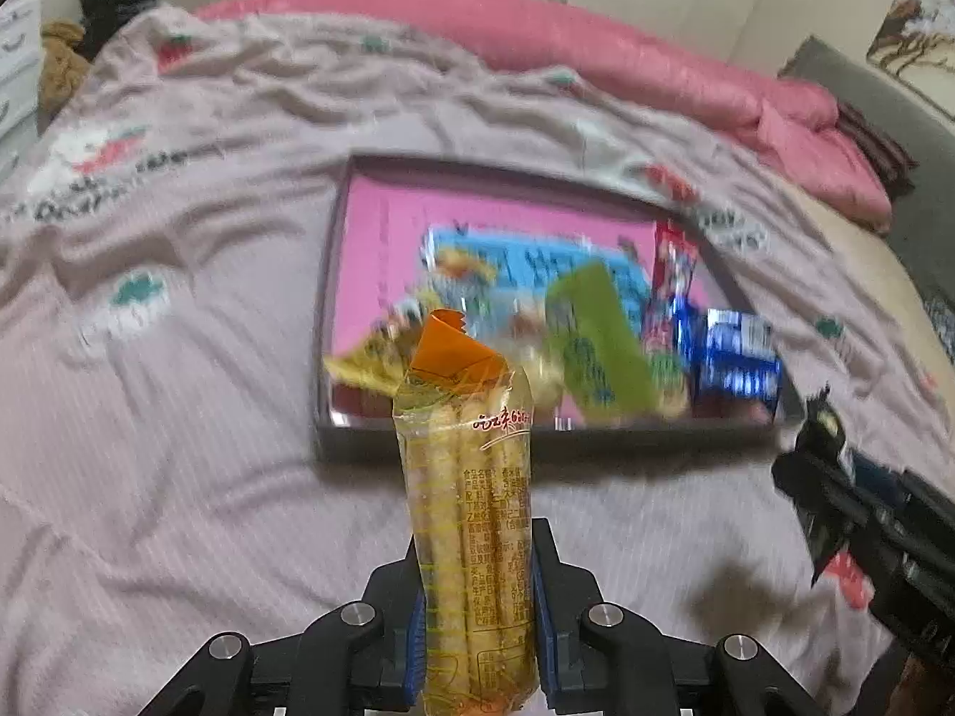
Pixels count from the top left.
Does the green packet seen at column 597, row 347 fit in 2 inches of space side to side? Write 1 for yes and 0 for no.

1

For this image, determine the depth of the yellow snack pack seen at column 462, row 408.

Somewhere near 9.9 centimetres.

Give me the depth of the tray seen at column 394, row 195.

It's 28.7 centimetres away.

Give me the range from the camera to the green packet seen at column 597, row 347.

19.4 centimetres, roughly.

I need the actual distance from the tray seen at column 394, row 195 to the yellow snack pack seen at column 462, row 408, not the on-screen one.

Around 25.2 centimetres, point to point.

